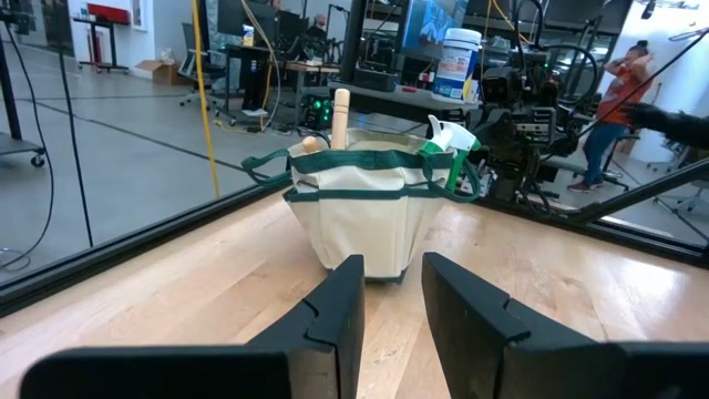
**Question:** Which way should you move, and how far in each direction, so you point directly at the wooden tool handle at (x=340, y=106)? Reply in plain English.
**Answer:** Adjust 1.1 in left and 0.8 in up.

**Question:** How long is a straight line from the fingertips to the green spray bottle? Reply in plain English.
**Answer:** Estimated at 13.6 in.

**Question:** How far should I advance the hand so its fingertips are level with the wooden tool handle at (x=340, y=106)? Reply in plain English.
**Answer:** Around 11.7 in to go.

